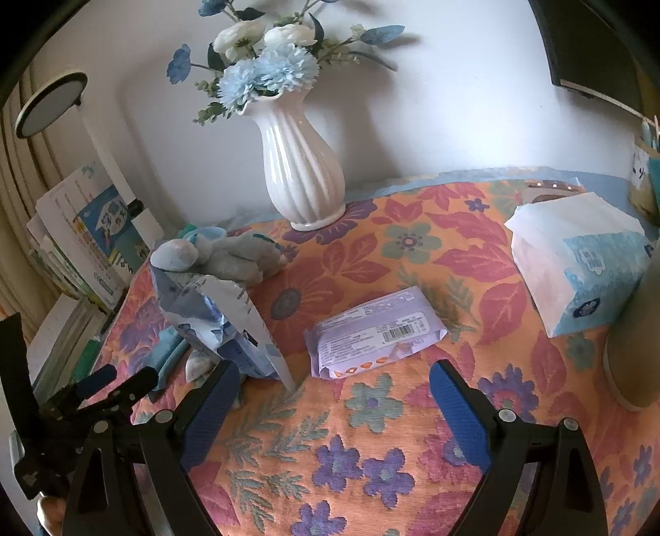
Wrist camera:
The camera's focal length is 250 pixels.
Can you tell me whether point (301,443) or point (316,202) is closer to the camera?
point (301,443)
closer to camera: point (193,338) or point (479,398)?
point (479,398)
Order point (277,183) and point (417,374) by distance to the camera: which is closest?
point (417,374)
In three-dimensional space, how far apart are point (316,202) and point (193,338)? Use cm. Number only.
19.4
